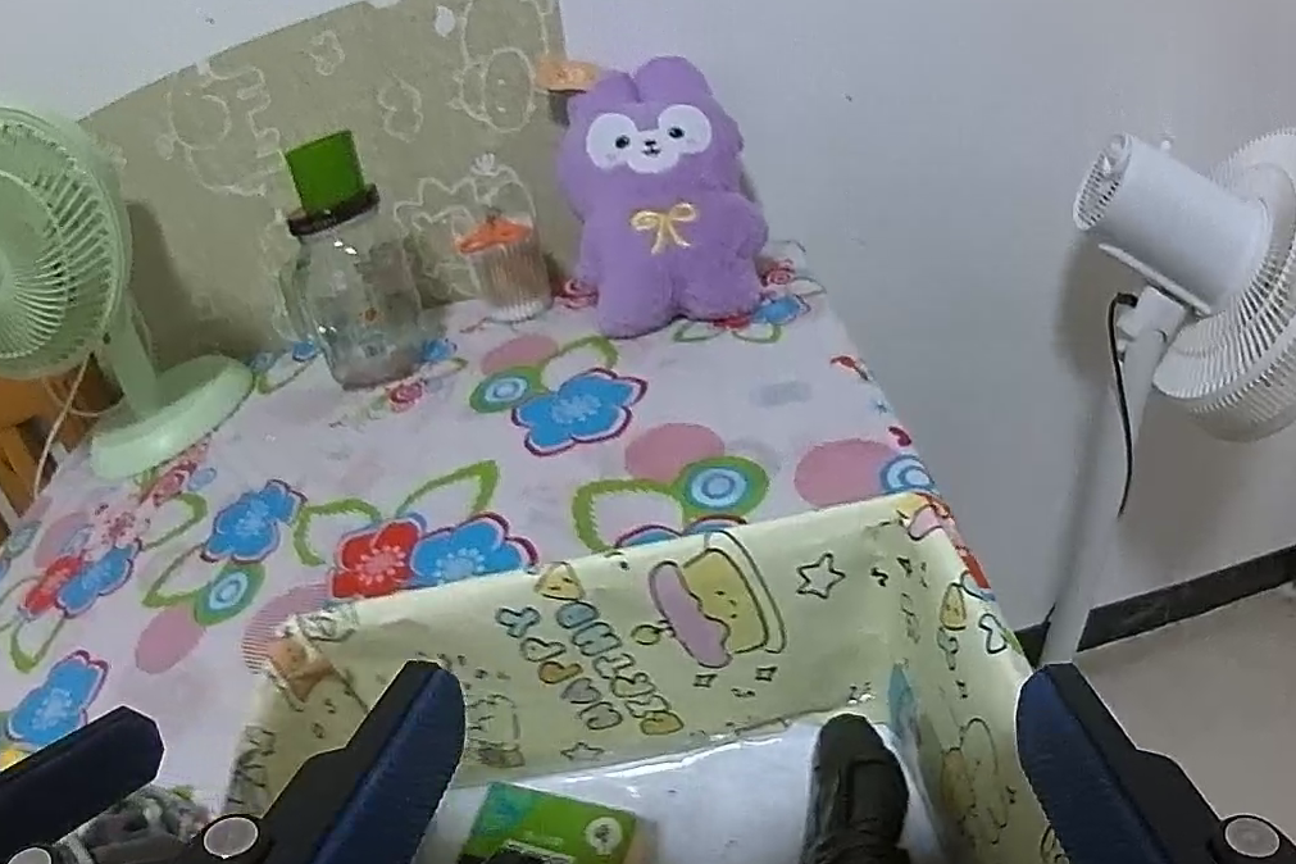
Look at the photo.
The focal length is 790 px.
<question>Quick check: is the purple plush toy more than 4 in wide? Return a boolean.</question>
<answer>True</answer>
<question>Answer farther or closer: relative to the camera, which way must the green tissue packet move to reach the purple plush toy?</question>
<answer>Farther</answer>
<question>Going by the picture alone, is the green tissue packet up or down from the white pedestal fan? One word.</question>
<answer>Down</answer>
<question>The green tissue packet: which way does the white pedestal fan have to move to get there, right or left?</question>
<answer>Left</answer>
<question>For the green tissue packet to reach the purple plush toy, which vertical direction in the image does it need to move?</question>
<answer>Up</answer>
<question>in the image, relative to the purple plush toy, is the white pedestal fan left or right?</question>
<answer>Right</answer>
